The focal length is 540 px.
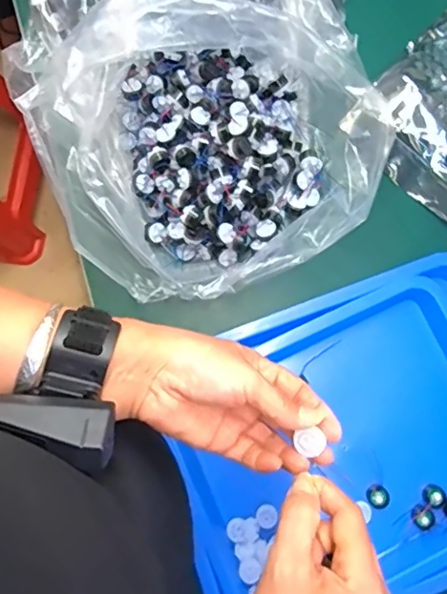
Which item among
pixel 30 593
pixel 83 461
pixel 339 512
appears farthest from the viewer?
pixel 339 512

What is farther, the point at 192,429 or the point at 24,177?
the point at 24,177

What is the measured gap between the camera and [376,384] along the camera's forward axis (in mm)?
603

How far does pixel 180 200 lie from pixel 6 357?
0.291m

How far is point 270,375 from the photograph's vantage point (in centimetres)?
38.2

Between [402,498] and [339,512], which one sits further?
[402,498]

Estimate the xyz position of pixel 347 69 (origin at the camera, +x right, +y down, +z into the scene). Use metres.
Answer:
(0.134, -0.247, 0.553)

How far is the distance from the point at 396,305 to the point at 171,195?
0.897ft

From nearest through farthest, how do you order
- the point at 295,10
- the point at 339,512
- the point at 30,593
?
the point at 30,593 < the point at 339,512 < the point at 295,10

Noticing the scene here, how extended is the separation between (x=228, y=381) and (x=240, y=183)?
0.266m

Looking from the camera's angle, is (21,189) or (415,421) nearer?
(415,421)

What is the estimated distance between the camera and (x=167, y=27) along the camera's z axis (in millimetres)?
451

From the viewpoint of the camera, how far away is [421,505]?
57.0cm

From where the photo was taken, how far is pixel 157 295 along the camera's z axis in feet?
1.856

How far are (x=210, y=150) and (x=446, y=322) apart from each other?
1.040ft

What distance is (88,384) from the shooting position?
326mm

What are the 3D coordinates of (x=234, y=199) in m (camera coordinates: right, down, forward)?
(0.012, -0.103, 0.552)

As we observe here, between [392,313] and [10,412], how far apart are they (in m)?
0.422

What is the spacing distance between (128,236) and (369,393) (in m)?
0.310

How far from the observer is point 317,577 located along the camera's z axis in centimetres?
31.3

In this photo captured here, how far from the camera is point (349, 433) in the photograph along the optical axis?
0.592 metres

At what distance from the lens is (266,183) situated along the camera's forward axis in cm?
59.2

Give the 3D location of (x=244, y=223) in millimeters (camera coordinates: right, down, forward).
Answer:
(24, -81, 580)
